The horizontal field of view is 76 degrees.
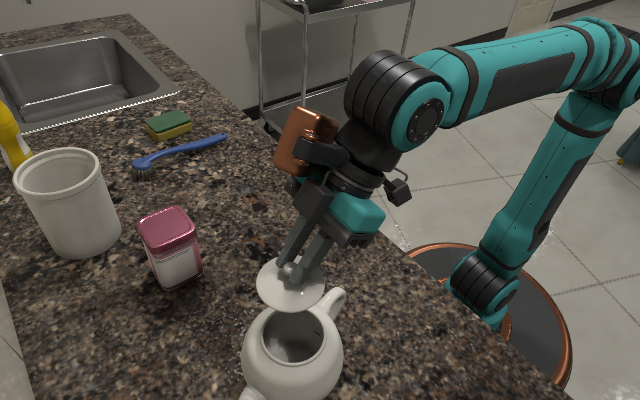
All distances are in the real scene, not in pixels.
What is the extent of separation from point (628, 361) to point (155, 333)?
1863 mm

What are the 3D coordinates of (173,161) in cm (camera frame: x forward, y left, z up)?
(95.8, 34.1, 9.0)

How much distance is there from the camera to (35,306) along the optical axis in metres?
0.664

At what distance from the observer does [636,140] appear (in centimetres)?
252.9

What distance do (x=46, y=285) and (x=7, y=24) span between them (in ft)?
5.047

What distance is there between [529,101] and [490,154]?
925 mm

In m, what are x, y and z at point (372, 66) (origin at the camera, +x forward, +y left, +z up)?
(0.399, -0.051, 0.130)

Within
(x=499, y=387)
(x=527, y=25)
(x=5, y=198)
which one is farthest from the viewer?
(x=527, y=25)

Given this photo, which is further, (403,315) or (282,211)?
(282,211)

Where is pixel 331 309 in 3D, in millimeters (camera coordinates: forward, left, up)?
(640, -18, -170)

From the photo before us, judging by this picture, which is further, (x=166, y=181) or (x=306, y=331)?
(x=166, y=181)

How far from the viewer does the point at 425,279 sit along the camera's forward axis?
2.479ft

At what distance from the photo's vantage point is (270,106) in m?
2.592

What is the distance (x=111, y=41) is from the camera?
56.69 inches

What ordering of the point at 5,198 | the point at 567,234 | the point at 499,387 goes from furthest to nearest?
the point at 567,234, the point at 5,198, the point at 499,387

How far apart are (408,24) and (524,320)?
5.642 ft

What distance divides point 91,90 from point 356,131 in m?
1.413

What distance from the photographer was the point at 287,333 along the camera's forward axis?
635 mm

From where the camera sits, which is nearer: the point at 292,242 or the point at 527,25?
the point at 292,242

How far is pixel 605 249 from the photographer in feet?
6.912

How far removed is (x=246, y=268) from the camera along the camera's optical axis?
747 mm

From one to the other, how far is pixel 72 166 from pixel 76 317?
26.4 centimetres

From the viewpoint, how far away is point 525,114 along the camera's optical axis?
308.1cm
